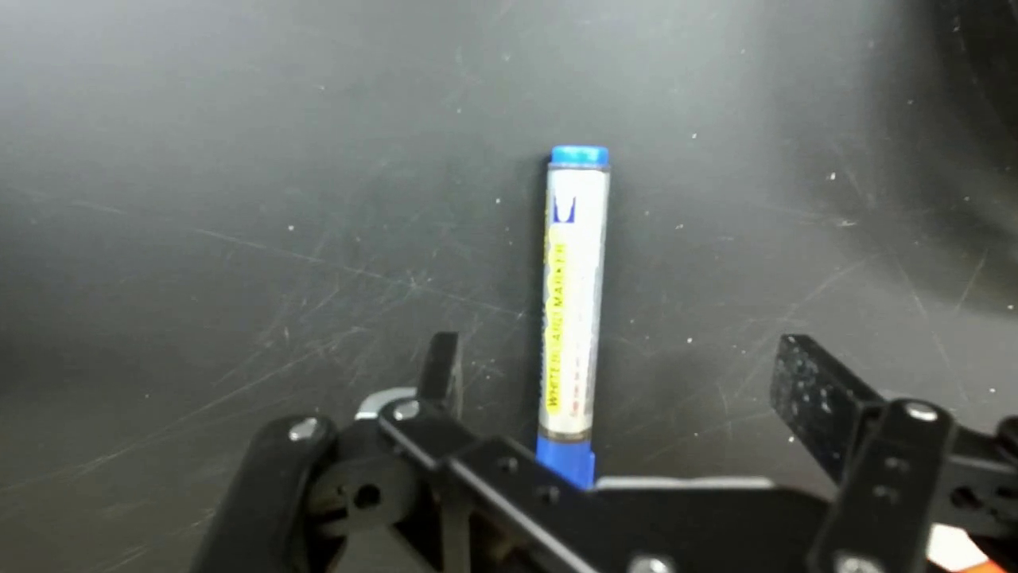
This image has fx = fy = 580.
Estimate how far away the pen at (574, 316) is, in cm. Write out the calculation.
Physical span ≈ 1.8 cm
Endpoints: (543, 315), (600, 317)
Span in pixels = √((600 − 543)² + (317 − 315)²) = 57 px
Distance from the camera = focal length × physical span / span in pixels = 580 × 1.8 / 57 = 18.3 cm
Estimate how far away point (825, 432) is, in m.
0.136
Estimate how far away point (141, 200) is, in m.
0.176
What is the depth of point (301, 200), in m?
0.180
